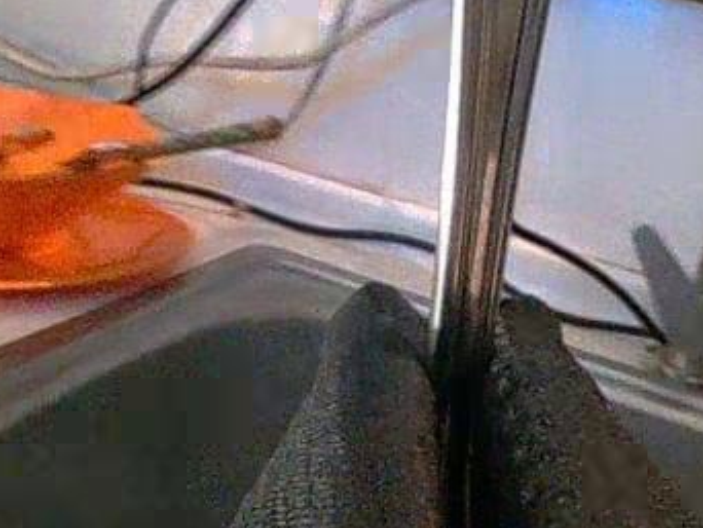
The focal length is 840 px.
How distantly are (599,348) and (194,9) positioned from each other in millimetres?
329

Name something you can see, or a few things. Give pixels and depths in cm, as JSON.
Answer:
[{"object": "flat silver utensil handle", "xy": [498, 52], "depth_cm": 8.0}]

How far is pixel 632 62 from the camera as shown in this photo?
45.6 cm

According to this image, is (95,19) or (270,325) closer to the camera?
(270,325)

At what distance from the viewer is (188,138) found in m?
0.353

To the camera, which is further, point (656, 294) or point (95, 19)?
point (95, 19)

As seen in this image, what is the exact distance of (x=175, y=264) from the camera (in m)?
0.437

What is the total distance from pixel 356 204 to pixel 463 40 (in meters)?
0.447

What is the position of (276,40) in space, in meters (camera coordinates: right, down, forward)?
(-0.046, -0.140, 0.514)

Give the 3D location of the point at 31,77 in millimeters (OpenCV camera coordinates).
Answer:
(-221, -130, 576)

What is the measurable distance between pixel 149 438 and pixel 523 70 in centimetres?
30.5

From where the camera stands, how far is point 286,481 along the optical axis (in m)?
0.066

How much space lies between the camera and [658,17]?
1.463 ft

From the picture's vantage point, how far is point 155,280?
413 mm

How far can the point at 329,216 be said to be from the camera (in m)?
0.530

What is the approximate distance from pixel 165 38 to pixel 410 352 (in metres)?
0.502

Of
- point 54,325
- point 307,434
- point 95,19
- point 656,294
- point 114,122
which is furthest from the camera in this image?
point 95,19

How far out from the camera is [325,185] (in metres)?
0.534
